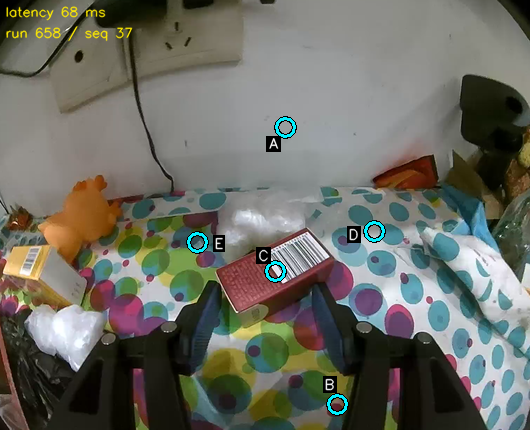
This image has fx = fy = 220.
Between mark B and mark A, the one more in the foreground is mark B.
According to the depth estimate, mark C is 4 inches from the camera.
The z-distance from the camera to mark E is 6 inches.
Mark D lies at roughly 6 inches from the camera.
